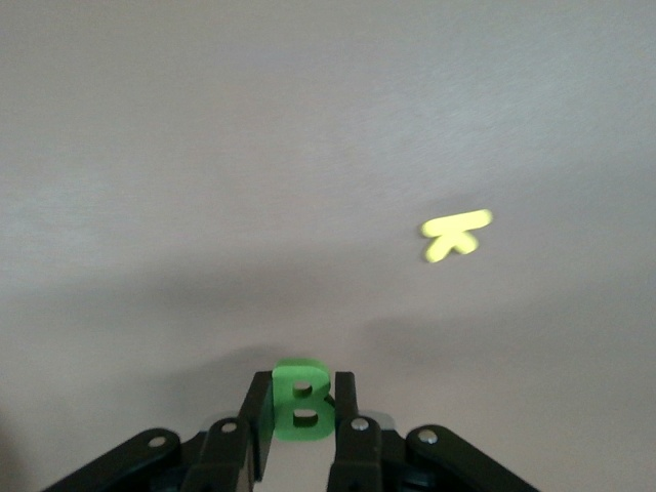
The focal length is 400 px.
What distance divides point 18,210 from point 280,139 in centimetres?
14.5

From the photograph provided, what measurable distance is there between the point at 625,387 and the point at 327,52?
24.4 centimetres

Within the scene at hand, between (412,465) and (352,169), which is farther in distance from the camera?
(352,169)

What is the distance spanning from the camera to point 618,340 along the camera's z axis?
0.216m

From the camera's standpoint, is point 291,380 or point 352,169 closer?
point 291,380

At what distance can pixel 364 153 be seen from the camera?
0.677 ft

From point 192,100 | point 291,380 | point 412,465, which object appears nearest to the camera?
point 412,465

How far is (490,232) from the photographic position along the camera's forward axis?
0.689ft

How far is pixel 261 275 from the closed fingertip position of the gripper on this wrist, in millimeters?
71

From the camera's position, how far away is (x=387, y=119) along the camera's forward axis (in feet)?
0.672

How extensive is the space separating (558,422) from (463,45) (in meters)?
0.211

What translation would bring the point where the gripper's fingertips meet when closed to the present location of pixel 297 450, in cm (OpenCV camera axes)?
(-0.7, 5.4, 5.8)

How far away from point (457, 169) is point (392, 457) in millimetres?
148

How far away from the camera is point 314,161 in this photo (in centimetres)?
20.7

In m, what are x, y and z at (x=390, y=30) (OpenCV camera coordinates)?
(0.031, -0.111, 0.201)

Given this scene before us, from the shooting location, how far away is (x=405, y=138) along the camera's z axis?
0.206 metres

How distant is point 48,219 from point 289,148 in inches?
5.30

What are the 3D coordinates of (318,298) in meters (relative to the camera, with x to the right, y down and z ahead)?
(-0.006, 0.027, 0.214)

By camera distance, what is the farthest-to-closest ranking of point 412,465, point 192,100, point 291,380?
1. point 192,100
2. point 291,380
3. point 412,465

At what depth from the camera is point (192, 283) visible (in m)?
0.213

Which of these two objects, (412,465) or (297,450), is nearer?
(412,465)

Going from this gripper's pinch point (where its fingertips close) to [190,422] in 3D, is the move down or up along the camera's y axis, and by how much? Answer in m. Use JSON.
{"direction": "down", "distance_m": 0.038}

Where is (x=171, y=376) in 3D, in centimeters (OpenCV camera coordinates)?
(-8.8, 7.1, 21.8)

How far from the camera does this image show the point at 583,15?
20.0cm

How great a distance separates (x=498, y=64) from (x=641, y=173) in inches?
3.75

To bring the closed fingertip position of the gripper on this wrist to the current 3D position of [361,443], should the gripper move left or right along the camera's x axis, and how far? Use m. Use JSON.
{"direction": "right", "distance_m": 0.019}

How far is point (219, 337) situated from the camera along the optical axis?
0.709 ft
